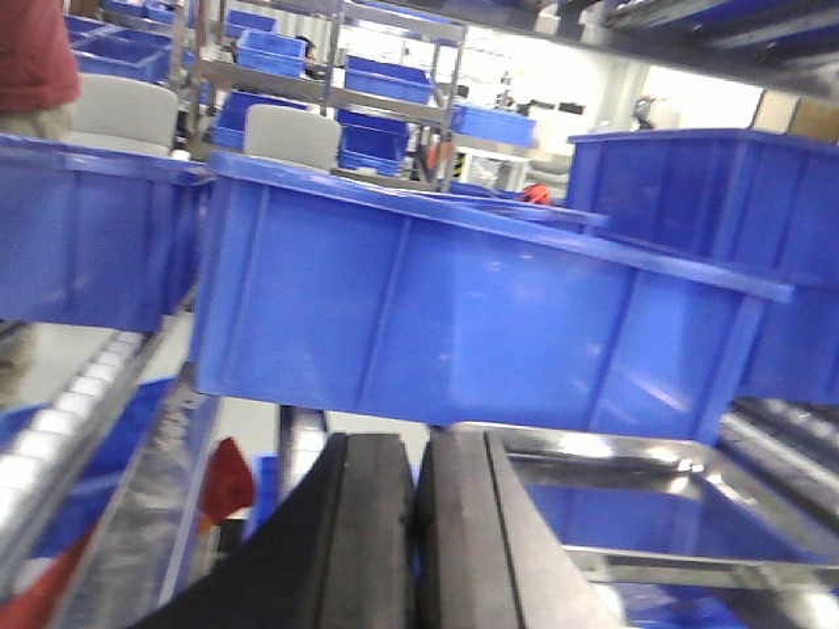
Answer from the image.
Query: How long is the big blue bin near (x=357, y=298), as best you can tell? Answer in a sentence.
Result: It measures roughly 45.6 cm.
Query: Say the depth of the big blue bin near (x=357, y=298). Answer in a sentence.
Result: I'd estimate 48.5 cm.
